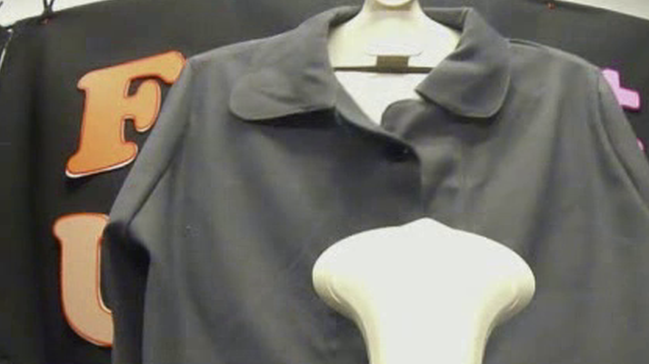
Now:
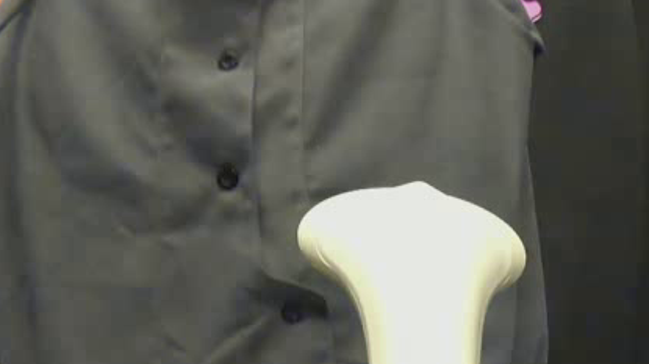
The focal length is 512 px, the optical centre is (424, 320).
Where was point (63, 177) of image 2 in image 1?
out of view
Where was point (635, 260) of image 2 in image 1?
out of view
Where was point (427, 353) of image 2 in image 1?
moved
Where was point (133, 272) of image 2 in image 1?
out of view
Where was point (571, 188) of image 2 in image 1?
out of view
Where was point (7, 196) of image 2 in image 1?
out of view
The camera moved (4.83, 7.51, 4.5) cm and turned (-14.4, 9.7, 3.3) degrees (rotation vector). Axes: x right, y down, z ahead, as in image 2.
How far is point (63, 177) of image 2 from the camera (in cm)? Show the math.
Match in image 1: out of view, so can't triangulate
Estimated depth ≈ 27.2 cm
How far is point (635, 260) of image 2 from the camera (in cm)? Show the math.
Match in image 1: out of view, so can't triangulate
Estimated depth ≈ 123.0 cm
